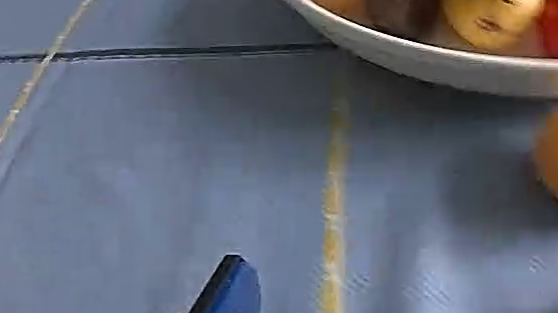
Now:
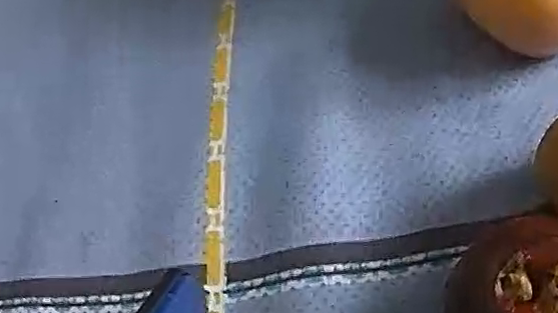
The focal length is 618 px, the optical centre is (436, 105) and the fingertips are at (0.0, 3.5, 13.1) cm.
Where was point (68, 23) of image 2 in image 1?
[179, 135]
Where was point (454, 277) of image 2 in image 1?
out of view
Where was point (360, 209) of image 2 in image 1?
out of view
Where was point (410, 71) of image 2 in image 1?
[494, 223]
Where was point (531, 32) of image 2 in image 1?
out of view
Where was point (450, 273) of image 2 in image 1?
out of view
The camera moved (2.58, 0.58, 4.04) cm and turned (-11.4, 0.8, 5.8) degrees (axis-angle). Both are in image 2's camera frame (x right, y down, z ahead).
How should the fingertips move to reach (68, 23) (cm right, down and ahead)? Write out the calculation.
Same point in image 1: (179, 135)
Lens distortion: too large to triangulate
Estimated depth ≈ 19.2 cm
Right of the camera ≈ -13.2 cm
Down from the camera ≈ -2.9 cm
From the fingertips = (right, down, depth) - fingertips = (-13.2, -2.9, 19.2) - (0.0, 3.5, 13.1) = (-13.2, -6.4, 6.1) cm
Is that point where the fingertips would close? no
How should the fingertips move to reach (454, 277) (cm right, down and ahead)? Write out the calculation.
Same point in image 1: out of view, so can't triangulate
Estimated depth ≈ 11.6 cm
Right of the camera = (x - centre x) × depth / focal length = (454 - 436) × 11.6 / 618 = 0.3 cm
Down from the camera = (y - centre y) × depth / focal length = (277 - 105) × 11.6 / 618 = 3.2 cm
From the fingertips = (right, down, depth) - fingertips = (0.3, 3.2, 11.6) - (0.0, 3.5, 13.1) = (0.3, -0.3, -1.5) cm
Is that point where the fingertips would close? yes
